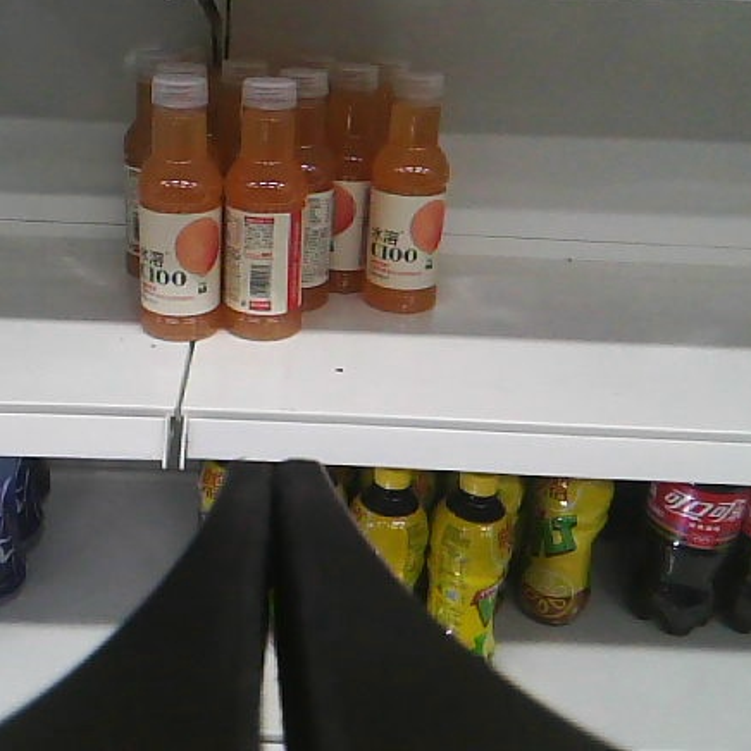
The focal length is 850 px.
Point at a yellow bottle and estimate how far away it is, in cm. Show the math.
Location: (471, 536)
Endpoints: (429, 562), (505, 567)
Size in the image = √((505 - 429)² + (567 - 562)²) = 76 px
Physical size ≈ 6.0 cm
Depth = focal length × physical size / size in the image = 850 × 6.0 / 76 = 67.1 cm
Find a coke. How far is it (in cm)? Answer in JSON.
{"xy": [693, 527], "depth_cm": 75.5}
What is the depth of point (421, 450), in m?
0.576
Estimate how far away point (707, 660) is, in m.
0.778
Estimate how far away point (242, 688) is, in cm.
6.6
